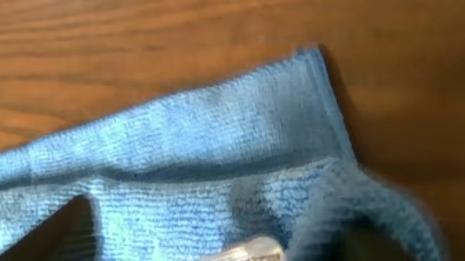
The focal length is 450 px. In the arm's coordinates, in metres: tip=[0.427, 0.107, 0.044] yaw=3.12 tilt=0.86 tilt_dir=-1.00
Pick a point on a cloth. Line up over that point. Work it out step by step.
Cloth: at (217, 166)
Where the gripper would land: (283, 220)
Gap right in the image ≈ -0.029 m
Gap up in the image ≈ 0.015 m
Image right, in the arm's axes = (cos(yaw), sin(yaw)) = (cos(3.12), sin(3.12)) = (-1.000, 0.022)
Image up, in the arm's axes = (-sin(yaw), cos(yaw)) = (-0.022, -1.000)
Move = gap right × image right + gap up × image up = -0.029 × (-1.000, 0.022) + 0.015 × (-0.022, -1.000) = (0.029, -0.016) m
New position = tip + move = (0.427, 0.107) + (0.029, -0.016) = (0.456, 0.091) m
Length of the move = √(0.029² + (-0.016)²) = 0.033 m
Lined up before moving (within 0.02 m)? 0.033 ≥ 0.02, so no
